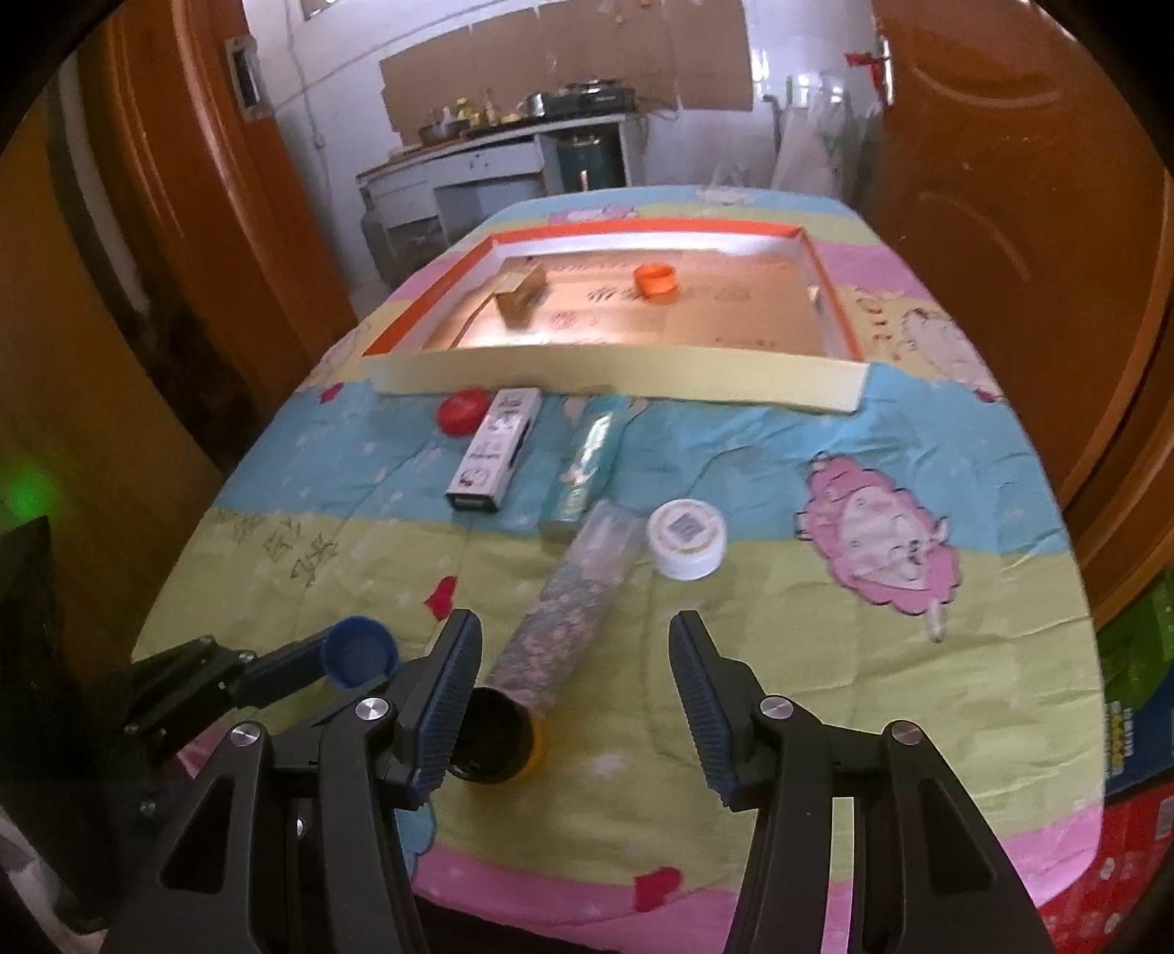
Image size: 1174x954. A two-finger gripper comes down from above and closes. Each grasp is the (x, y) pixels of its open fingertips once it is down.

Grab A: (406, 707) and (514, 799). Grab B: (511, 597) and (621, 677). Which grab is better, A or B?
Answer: B

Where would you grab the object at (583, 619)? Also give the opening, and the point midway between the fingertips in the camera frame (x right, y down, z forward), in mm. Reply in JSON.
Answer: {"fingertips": [[526, 582], [624, 658]], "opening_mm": 48, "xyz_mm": [-3, 41, 158]}

